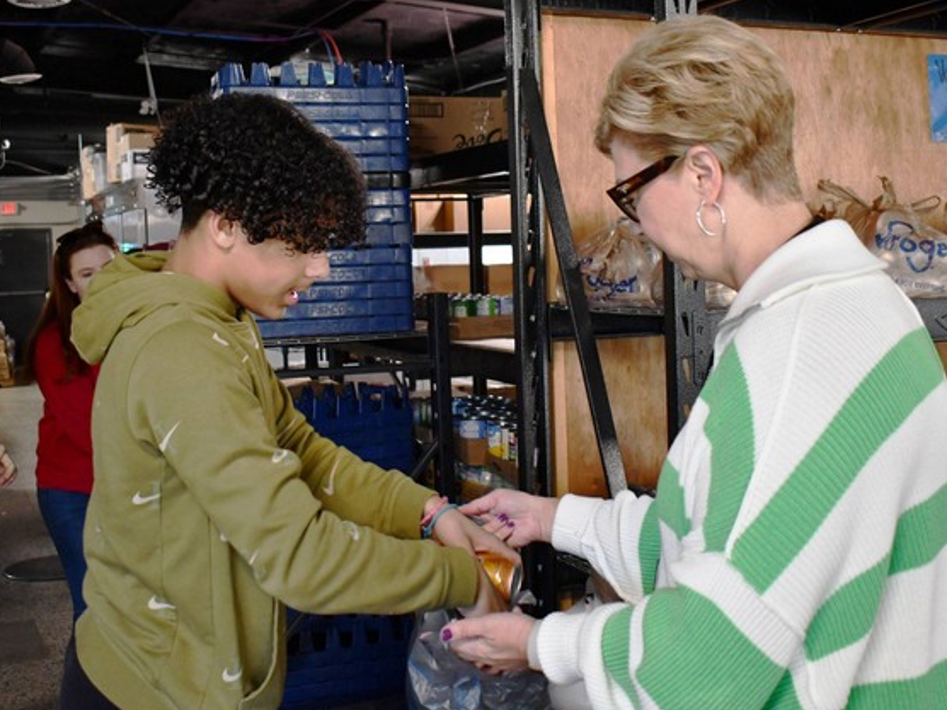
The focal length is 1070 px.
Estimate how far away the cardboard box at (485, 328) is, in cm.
359.0
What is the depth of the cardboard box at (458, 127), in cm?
423.8
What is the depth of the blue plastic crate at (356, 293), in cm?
328.5
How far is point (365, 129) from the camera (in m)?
3.260
